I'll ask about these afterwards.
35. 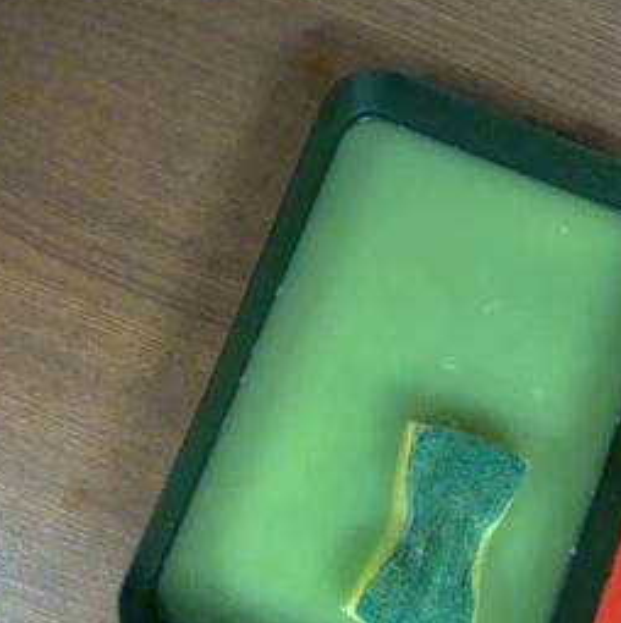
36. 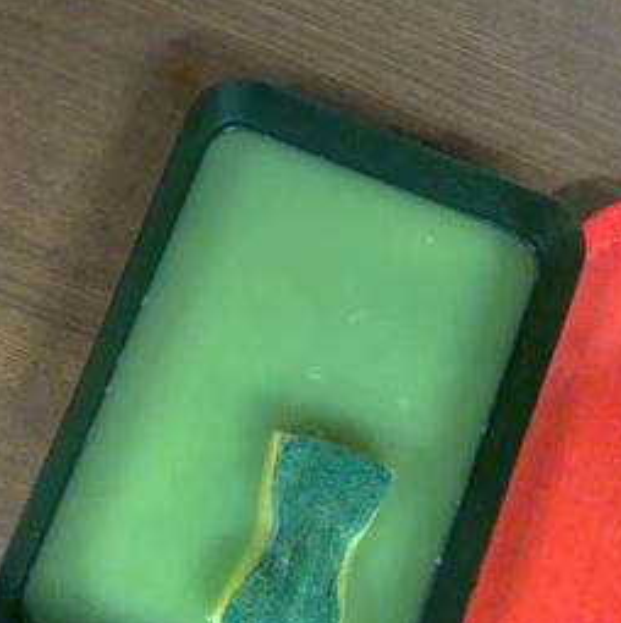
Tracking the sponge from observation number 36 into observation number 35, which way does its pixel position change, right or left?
right

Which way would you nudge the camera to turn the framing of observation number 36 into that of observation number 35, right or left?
left

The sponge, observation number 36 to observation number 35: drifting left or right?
right

